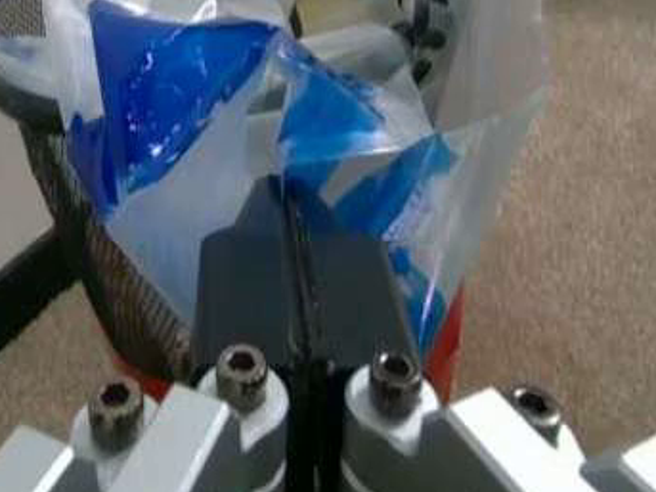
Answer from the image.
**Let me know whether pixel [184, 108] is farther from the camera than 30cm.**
no

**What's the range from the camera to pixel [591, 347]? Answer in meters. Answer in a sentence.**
In camera coordinates, pixel [591, 347] has a depth of 0.464m.

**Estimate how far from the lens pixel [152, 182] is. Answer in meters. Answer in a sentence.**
From the lens, pixel [152, 182] is about 0.131m away.

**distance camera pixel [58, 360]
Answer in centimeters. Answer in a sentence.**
In camera coordinates, pixel [58, 360] has a depth of 49.7cm.

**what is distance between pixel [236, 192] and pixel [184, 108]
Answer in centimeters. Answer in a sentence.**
The 3D distance between pixel [236, 192] and pixel [184, 108] comes to 1.8cm.

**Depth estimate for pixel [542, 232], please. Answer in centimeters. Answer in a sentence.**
The distance between the lens and pixel [542, 232] is 54.4cm.

